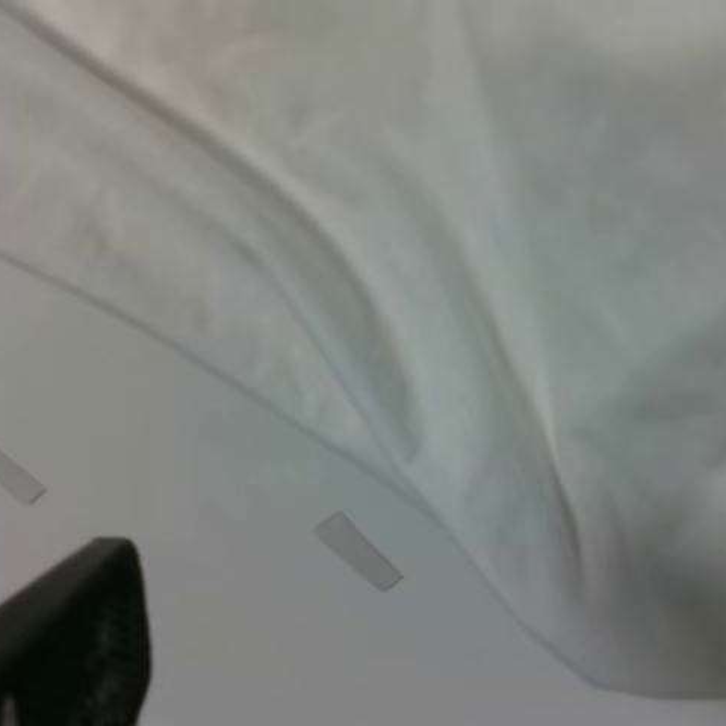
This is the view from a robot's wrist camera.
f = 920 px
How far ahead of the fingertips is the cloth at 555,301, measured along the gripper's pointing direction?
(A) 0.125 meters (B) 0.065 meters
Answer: A
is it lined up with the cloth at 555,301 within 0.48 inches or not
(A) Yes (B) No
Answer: B
